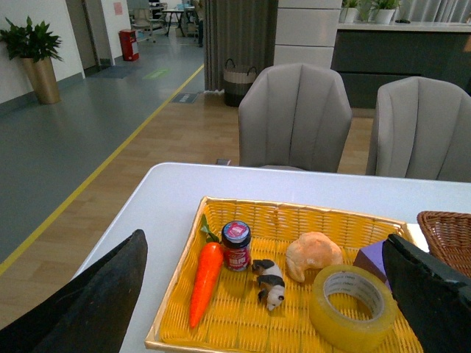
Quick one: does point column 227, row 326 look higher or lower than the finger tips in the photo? Lower.
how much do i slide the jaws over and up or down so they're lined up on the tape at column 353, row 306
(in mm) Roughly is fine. Right: 173 mm / down: 320 mm.
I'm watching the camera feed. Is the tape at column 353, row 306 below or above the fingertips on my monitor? Below.
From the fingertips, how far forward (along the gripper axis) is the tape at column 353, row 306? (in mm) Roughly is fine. 212 mm.
